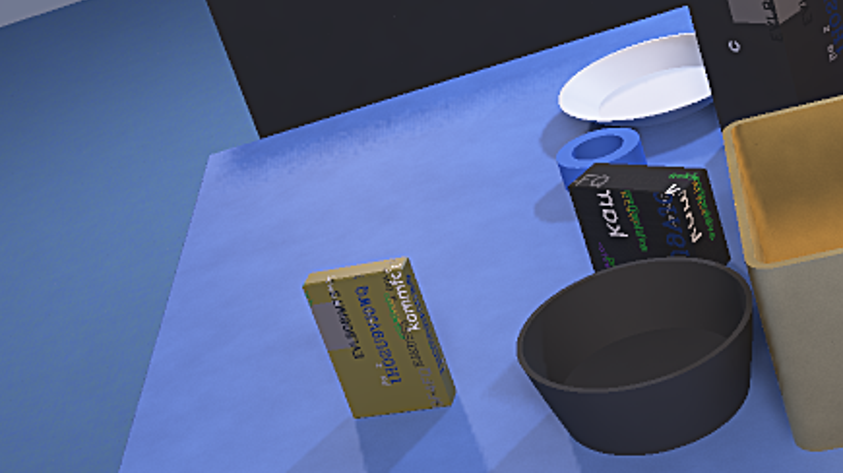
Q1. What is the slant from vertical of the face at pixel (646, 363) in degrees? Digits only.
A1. 90

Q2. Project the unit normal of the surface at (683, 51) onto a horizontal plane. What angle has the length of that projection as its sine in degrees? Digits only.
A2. 35

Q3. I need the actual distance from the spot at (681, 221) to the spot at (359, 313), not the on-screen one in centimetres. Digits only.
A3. 16.4

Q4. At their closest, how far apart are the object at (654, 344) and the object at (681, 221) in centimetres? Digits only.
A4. 3.7

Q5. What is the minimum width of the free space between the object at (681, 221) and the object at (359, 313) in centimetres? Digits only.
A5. 11.0

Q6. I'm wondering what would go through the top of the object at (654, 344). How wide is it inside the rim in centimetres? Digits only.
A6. 10.1

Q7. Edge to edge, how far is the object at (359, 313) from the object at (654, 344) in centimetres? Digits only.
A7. 4.9

